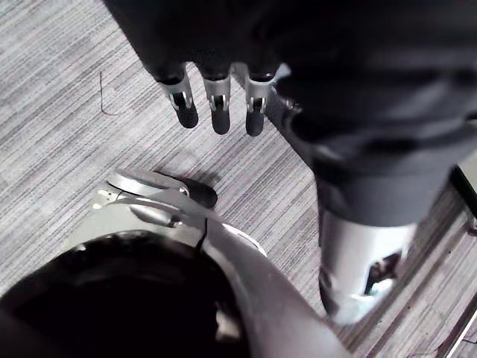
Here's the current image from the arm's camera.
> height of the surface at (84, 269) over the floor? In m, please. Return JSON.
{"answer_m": 0.460}
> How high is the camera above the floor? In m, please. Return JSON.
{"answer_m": 0.581}
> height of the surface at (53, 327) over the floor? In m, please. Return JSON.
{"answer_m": 0.490}
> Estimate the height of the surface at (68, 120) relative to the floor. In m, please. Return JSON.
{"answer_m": 0.000}
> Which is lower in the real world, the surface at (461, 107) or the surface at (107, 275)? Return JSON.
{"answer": "surface at (107, 275)"}
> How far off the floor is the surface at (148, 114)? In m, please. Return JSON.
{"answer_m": 0.000}
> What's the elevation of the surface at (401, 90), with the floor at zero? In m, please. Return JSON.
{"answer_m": 0.539}
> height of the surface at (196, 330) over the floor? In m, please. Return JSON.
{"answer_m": 0.483}
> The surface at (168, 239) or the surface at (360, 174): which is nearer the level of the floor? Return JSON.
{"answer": "surface at (168, 239)"}
